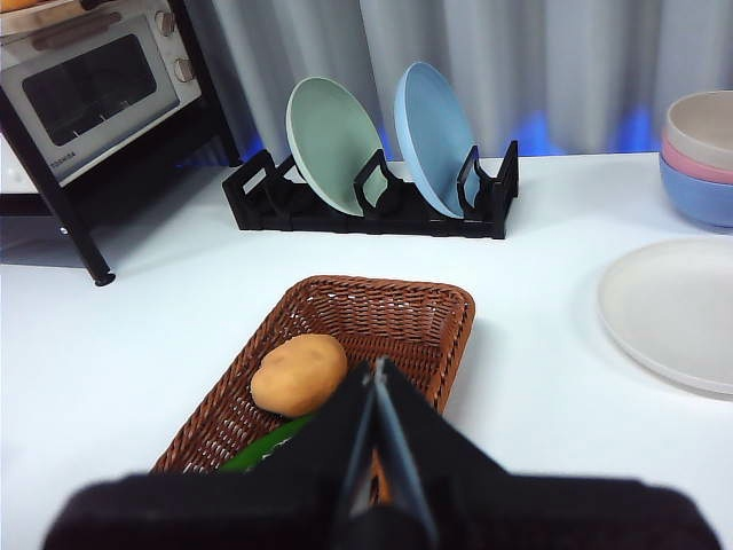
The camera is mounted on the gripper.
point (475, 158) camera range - 67.2 cm.
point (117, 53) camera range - 71.2 cm.
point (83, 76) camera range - 66.6 cm.
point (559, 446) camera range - 40.2 cm.
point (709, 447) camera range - 37.7 cm.
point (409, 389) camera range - 11.1 cm.
